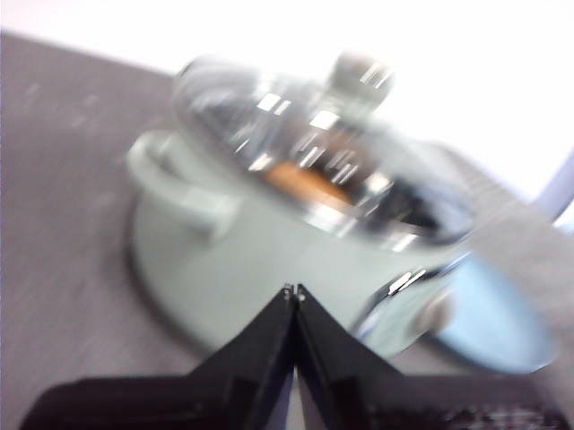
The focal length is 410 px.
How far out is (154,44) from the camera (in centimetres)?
71.8

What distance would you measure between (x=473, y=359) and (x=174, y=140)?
1.068 feet

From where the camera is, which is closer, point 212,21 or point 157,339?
point 157,339

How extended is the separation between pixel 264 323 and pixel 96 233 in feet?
0.91

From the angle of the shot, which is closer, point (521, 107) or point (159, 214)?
point (159, 214)

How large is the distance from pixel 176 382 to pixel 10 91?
54.1 centimetres

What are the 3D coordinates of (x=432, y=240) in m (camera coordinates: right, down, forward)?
(0.080, 0.014, 0.235)

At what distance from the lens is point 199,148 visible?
228 mm

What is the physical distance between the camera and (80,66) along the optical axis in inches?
23.88

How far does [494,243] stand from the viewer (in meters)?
0.66

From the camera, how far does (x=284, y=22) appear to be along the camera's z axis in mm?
791

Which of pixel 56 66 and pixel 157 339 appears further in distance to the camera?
pixel 56 66

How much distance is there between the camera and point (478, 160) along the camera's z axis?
4.413 feet

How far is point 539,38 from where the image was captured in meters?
1.10

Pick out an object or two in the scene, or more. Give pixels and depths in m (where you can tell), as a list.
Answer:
- orange-brown potato (305, 182)
- steamer (261, 252): 0.225 m

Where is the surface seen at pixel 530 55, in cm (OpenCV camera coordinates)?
(65.6, -44.6, 113.2)

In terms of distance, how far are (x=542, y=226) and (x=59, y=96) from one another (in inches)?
35.36

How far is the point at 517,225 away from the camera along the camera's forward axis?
790 mm
